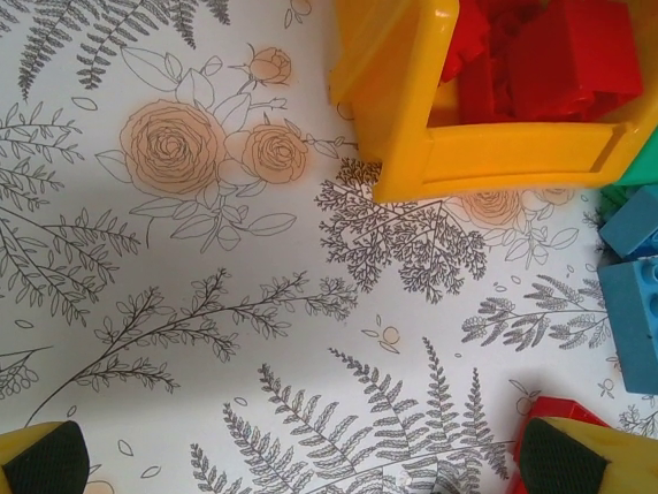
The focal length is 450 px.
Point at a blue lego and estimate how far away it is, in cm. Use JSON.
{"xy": [628, 282], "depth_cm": 21.3}
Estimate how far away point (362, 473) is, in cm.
17.7
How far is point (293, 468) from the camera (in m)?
0.170
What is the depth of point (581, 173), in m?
0.189
